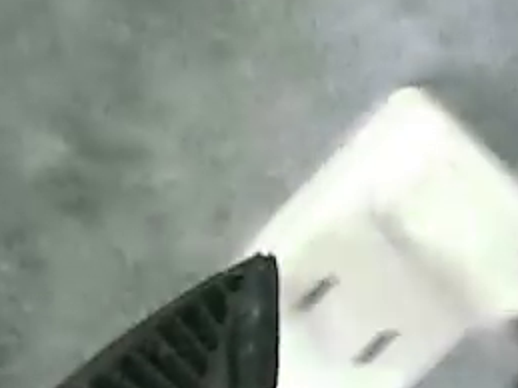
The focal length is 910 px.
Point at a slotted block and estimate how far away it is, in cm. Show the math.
Position in the image: (391, 245)
Endpoints: (324, 163), (424, 374)
Size in pixels = sqrt((424 - 324)^2 + (374 - 163)^2) = 233 px
Real size: about 4.2 cm
Depth = focal length * real size / size in pixels = 910 * 4.2 / 233 = 16.4 cm
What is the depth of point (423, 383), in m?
0.166
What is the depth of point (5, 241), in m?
0.158
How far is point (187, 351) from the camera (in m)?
0.110
